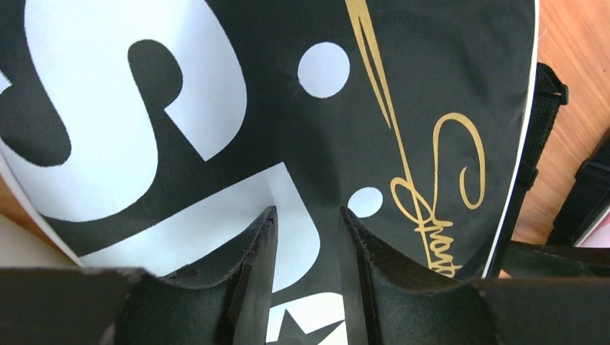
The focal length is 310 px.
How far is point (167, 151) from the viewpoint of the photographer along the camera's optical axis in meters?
0.13

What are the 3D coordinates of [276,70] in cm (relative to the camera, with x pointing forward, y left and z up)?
(12.8, 1.4, 4.4)

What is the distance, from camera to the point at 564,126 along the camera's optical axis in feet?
0.73

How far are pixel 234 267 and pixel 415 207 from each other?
124 mm

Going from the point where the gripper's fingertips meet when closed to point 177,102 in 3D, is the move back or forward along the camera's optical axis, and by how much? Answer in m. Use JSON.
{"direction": "back", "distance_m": 0.026}

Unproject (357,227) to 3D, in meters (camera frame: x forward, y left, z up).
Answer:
(0.113, -0.017, -0.019)

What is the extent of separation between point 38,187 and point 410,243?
0.599 feet

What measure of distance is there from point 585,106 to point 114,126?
11.45 inches

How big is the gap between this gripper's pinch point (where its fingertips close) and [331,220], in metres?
0.02

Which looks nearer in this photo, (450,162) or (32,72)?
(32,72)

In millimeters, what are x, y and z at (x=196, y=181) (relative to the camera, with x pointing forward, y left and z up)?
(139, 51, -3)

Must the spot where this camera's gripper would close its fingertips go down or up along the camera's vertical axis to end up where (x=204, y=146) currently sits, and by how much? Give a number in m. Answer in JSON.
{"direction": "up", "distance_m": 0.030}

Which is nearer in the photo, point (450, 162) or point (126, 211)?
point (126, 211)

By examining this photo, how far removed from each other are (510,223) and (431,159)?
0.10 m

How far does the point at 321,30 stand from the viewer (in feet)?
0.41

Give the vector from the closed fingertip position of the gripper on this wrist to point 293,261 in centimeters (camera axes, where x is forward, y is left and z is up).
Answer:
(2.4, 0.8, -3.1)

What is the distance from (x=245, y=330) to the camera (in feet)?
0.23

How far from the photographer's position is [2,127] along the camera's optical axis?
11.0 centimetres

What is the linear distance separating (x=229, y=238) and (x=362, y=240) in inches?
3.15

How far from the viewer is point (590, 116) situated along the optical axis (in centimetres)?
22.6

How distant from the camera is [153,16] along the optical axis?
109 mm

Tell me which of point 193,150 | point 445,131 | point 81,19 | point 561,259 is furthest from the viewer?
point 561,259

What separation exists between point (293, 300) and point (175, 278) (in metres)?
0.13

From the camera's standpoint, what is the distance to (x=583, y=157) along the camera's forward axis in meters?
0.25

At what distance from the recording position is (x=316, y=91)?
0.14 m

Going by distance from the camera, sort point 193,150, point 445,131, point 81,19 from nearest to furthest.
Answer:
1. point 81,19
2. point 193,150
3. point 445,131
